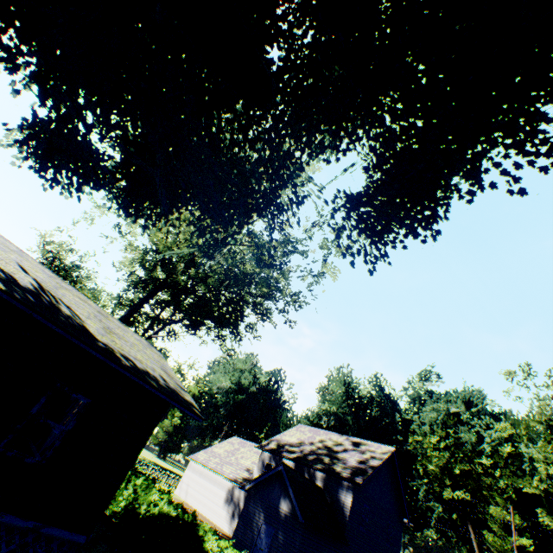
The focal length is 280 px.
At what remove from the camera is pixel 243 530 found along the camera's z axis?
1858 cm

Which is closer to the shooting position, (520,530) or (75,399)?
(75,399)

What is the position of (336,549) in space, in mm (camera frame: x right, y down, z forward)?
(3998, 18205, 18406)

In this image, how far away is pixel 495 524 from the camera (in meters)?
38.7

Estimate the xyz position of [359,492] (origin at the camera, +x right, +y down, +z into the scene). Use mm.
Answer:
(6374, 16654, 21359)

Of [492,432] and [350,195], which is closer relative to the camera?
[350,195]

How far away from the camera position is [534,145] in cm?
632

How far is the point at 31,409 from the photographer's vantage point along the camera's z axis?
6570mm

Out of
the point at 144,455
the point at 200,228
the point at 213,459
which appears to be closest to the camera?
the point at 200,228

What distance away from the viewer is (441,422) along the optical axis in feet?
186

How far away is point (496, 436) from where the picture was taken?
149ft

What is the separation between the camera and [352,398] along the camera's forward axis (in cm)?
6347

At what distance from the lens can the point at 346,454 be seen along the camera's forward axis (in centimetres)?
2517

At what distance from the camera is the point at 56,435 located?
12117 millimetres

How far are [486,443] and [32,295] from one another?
221 feet

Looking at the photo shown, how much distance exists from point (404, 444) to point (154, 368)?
63899 millimetres

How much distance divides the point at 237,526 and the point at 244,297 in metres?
16.6

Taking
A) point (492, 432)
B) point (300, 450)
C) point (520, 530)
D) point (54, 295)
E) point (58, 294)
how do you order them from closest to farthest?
point (54, 295) → point (58, 294) → point (300, 450) → point (520, 530) → point (492, 432)

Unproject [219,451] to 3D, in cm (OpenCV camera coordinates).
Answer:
(-687, 2124, 3356)

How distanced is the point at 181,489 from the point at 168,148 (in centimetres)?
3586

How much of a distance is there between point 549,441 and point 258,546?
24070 millimetres

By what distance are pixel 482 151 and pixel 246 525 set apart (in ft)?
79.3
